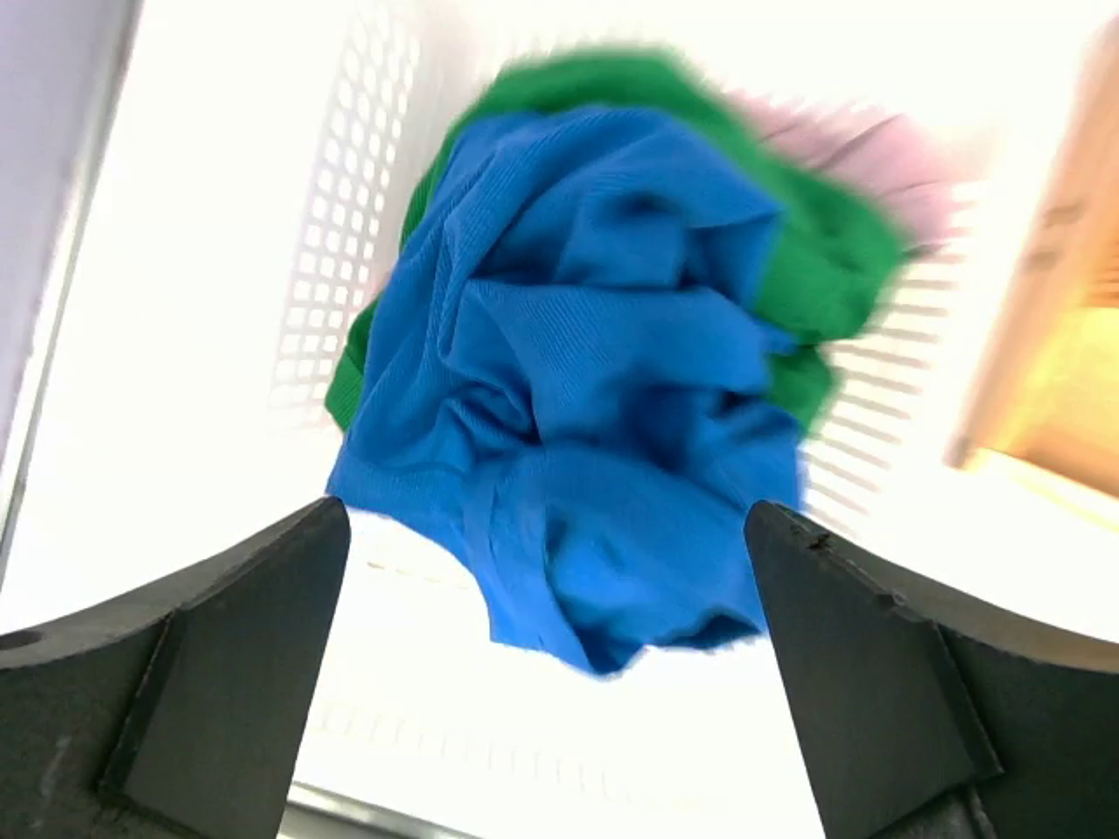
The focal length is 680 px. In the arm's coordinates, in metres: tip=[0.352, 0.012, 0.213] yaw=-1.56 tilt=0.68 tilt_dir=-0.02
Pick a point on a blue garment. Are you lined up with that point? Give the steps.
Blue garment: pixel (565, 420)
Where the gripper would land if lowered straight down: (550, 449)
Error right in the picture ≈ 0.005 m
Error up in the picture ≈ 0.008 m
Picture right, in the arm's axes = (cos(yaw), sin(yaw)) = (cos(-1.56), sin(-1.56)) = (0.011, -1.000)
Picture up, in the arm's axes = (-sin(yaw), cos(yaw)) = (1.000, 0.011)
Move = error right × picture right + error up × picture up = 0.005 × (0.011, -1.000) + 0.008 × (1.000, 0.011) = (0.008, -0.005) m
Target = tip + move = (0.352, 0.012) + (0.008, -0.005) = (0.360, 0.007) m
Length of the move = √(0.008² + (-0.005)²) = 0.009 m
Lined up (within 0.02 m)? 0.009 < 0.02, so yes
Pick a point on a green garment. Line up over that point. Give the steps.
Green garment: pixel (836, 252)
Where the gripper would land if lowered straight down: (550, 449)
Error right in the picture ≈ 0.107 m
Error up in the picture ≈ 0.064 m
Picture right, in the arm's axes = (cos(yaw), sin(yaw)) = (cos(-1.56), sin(-1.56)) = (0.011, -1.000)
Picture up, in the arm's axes = (-sin(yaw), cos(yaw)) = (1.000, 0.011)
Move = error right × picture right + error up × picture up = 0.107 × (0.011, -1.000) + 0.064 × (1.000, 0.011) = (0.065, -0.106) m
Target = tip + move = (0.352, 0.012) + (0.065, -0.106) = (0.417, -0.094) m
Length of the move = √(0.065² + (-0.106)²) = 0.124 m
Lined up to begin with (within 0.02 m)? 0.124 ≥ 0.02, so no
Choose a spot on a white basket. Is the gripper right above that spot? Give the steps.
White basket: pixel (277, 131)
Where the gripper would land if lowered straight down: (550, 449)
Error right in the picture ≈ -0.134 m
Error up in the picture ≈ 0.124 m
Picture right, in the arm's axes = (cos(yaw), sin(yaw)) = (cos(-1.56), sin(-1.56)) = (0.011, -1.000)
Picture up, in the arm's axes = (-sin(yaw), cos(yaw)) = (1.000, 0.011)
Move = error right × picture right + error up × picture up = -0.134 × (0.011, -1.000) + 0.124 × (1.000, 0.011) = (0.123, 0.135) m
Target = tip + move = (0.352, 0.012) + (0.123, 0.135) = (0.475, 0.147) m
Length of the move = √(0.123² + 0.135²) = 0.183 m
Lined up (within 0.02 m)? 0.183 ≥ 0.02, so no
